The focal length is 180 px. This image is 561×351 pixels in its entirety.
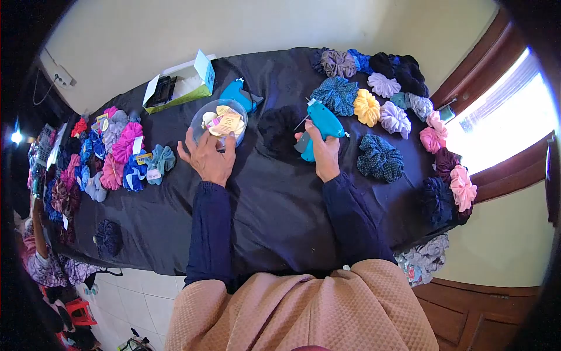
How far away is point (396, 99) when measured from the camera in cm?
48.1

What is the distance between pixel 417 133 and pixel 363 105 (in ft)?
0.926

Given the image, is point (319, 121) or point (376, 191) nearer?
point (319, 121)

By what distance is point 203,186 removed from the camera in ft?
1.165

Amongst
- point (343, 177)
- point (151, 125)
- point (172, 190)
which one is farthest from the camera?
point (151, 125)

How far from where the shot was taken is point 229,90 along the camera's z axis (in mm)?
463

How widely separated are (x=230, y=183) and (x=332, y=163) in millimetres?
238

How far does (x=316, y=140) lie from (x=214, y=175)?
228 millimetres

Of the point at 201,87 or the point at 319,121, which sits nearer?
the point at 319,121

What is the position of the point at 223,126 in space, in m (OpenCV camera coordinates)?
(-0.155, -0.137, 0.420)

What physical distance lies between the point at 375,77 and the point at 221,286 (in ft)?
2.471

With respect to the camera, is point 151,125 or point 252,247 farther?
point 151,125

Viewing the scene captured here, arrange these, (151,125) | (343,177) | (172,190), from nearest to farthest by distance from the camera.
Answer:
1. (343,177)
2. (172,190)
3. (151,125)

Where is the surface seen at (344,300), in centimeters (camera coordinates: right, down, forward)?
(9.4, 18.9, 22.8)

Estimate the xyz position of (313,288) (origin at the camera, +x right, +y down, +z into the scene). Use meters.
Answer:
(0.051, 0.198, 0.286)

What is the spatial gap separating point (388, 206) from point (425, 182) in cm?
13.3

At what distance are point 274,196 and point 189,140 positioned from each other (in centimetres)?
23.3

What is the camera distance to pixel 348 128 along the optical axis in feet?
1.503

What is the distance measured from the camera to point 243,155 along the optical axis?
1.411ft

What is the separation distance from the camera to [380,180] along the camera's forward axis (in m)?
0.420

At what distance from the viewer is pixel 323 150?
35.8cm

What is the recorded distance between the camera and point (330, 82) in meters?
0.468

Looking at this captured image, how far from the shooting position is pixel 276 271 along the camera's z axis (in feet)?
1.214
